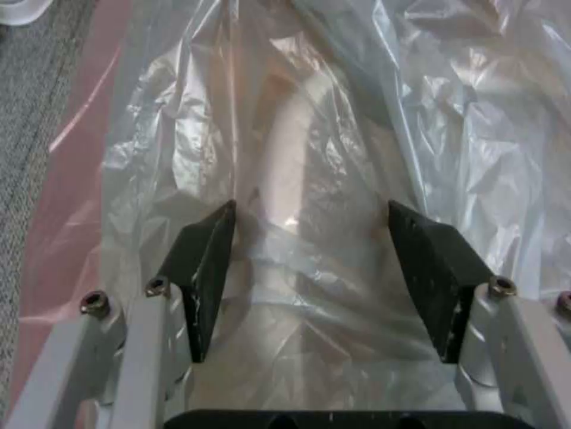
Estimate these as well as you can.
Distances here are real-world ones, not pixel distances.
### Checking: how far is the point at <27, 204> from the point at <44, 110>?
About 4.1 inches.

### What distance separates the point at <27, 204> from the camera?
About 14.0 inches.

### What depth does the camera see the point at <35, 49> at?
About 16.7 inches.

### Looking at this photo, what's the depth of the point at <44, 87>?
About 16.0 inches.

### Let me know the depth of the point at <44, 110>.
About 15.6 inches.

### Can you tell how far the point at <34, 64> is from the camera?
About 16.4 inches.

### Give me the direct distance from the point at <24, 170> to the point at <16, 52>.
About 6.0 inches.

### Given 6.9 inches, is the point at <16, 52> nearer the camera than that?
No.

